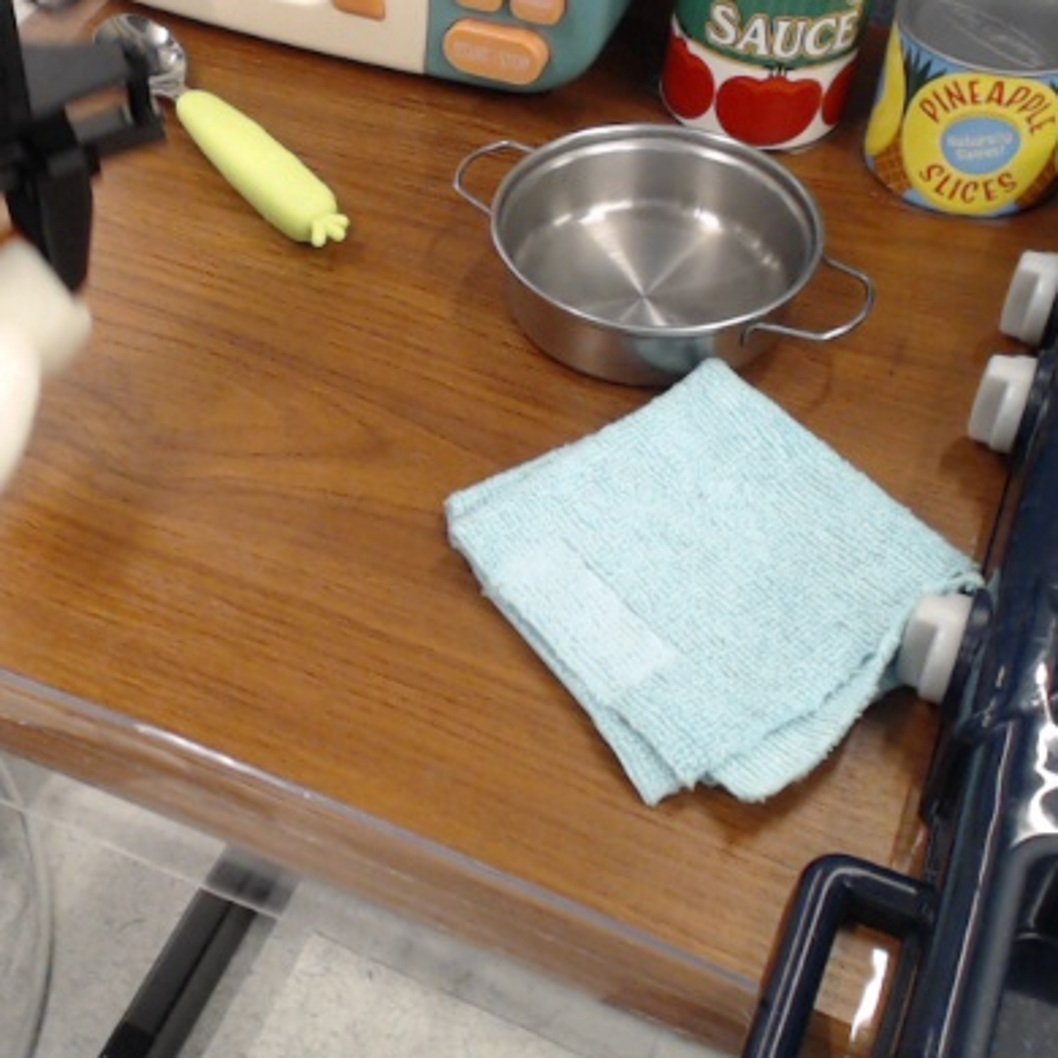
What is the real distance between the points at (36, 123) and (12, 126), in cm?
1.8
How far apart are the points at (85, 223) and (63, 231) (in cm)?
0.6
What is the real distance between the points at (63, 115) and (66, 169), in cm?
1.4
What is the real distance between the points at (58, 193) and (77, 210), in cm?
0.9
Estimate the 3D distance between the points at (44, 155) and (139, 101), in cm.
3.0
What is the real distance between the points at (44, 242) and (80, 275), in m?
0.013
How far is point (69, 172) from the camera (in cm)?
42.1
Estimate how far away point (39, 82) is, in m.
0.412
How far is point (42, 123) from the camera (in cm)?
41.9
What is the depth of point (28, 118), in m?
0.406
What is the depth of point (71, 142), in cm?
42.0
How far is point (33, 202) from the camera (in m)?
0.441
